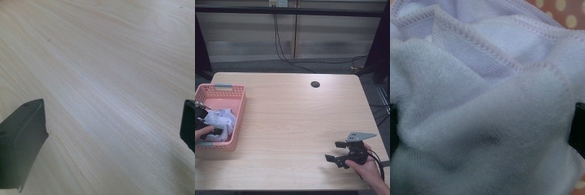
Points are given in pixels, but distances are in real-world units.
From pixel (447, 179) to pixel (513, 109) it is 5 cm.
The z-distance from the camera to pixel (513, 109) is 7 cm.
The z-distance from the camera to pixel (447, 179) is 8 cm.
